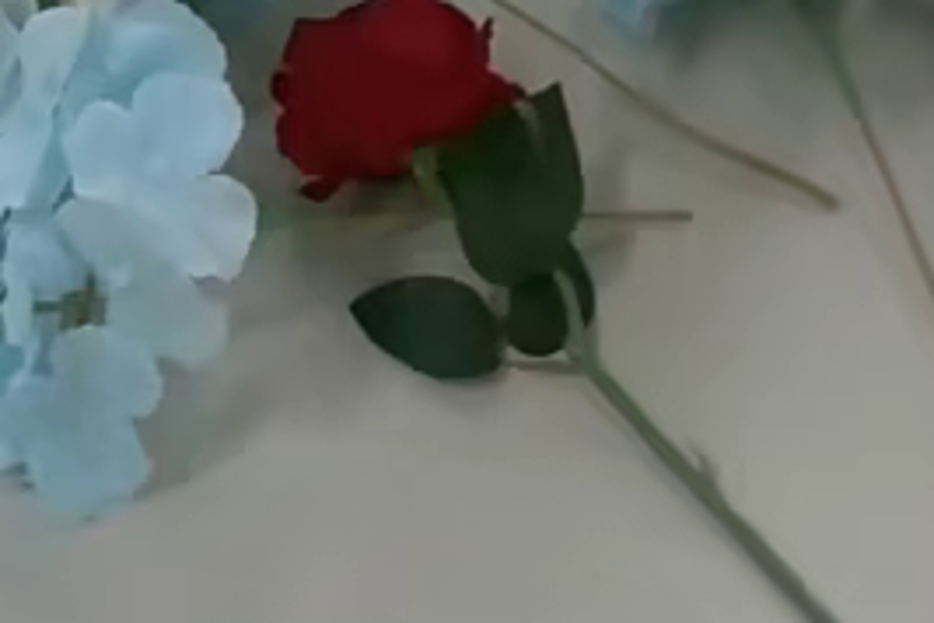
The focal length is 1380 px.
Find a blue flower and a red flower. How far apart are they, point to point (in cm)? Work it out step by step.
Blue flower: at (61, 236), depth ≈ 39.4 cm
Red flower: at (390, 85), depth ≈ 46.4 cm
Gap across the image ≈ 10.9 cm
Depth gap = 46.4 - 39.4 = 7.0 cm
Total distance = sqrt(gap across the image^2 + depth gap^2) = sqrt(10.9^2 + 7.0^2) = 13.0 cm
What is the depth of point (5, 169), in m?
0.393
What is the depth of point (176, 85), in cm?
40.1
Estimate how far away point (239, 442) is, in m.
0.451
